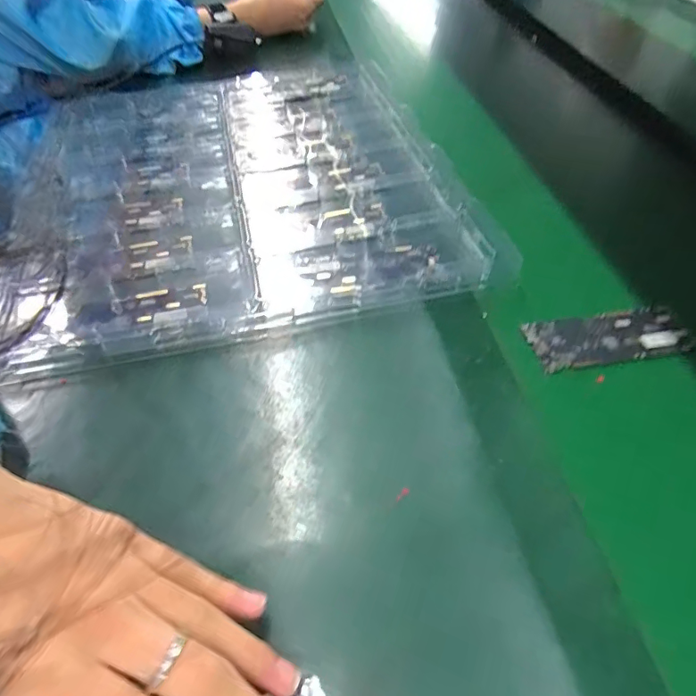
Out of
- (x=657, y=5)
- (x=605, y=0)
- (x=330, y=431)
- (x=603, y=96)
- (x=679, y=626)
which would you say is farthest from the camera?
(x=605, y=0)

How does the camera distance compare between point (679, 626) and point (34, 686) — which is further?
point (679, 626)

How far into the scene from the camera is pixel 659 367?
35.4cm

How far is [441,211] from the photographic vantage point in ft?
1.472

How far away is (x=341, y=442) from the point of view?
0.319 metres

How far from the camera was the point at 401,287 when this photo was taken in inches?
15.50

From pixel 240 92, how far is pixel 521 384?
19.37 inches

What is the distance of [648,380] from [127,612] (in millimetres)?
339

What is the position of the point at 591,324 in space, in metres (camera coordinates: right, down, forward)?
(0.182, -0.018, 0.381)

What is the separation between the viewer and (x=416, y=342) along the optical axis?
0.358 meters

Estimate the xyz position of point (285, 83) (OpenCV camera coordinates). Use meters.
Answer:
(-0.076, -0.326, 0.603)

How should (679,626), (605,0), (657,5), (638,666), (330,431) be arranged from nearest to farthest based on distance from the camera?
(638,666), (330,431), (679,626), (657,5), (605,0)

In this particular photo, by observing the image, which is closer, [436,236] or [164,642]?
[164,642]

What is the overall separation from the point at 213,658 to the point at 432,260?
1.031 feet

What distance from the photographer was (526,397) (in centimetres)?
34.2

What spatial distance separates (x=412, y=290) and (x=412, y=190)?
134 millimetres

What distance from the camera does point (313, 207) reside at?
47.3 cm

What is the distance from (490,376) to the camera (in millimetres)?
344

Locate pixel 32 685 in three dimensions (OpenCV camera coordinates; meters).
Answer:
(-0.112, 0.120, 0.174)

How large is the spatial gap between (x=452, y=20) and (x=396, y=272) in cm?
106.4

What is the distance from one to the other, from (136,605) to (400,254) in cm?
31.4

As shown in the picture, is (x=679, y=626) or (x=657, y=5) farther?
(x=657, y=5)

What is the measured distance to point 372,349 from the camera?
0.354 m
